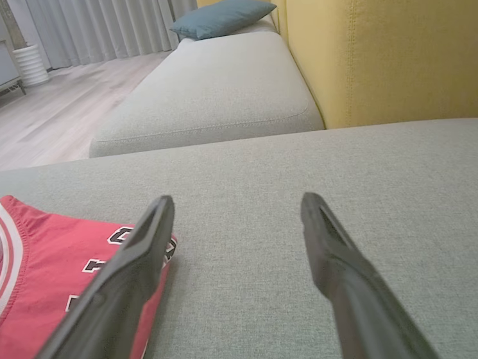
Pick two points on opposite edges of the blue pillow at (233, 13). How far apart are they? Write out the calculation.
True span ≈ 53.3 cm
Endpoints: (177, 33), (268, 2)
Apparent span = sqrt((268 - 177)^2 + (33 - 2)^2) = 96 px
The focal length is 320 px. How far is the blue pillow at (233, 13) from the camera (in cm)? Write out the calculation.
Distance = focal length * true span / apparent span = 320 * 53.3 / 96 = 177.7 cm
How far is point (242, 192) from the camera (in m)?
0.377
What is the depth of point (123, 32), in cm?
366.3
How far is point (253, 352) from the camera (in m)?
0.228
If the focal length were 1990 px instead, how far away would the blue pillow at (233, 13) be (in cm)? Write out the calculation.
Distance = focal length * true span / apparent span = 1990 * 53.3 / 96 = 1104.9 cm
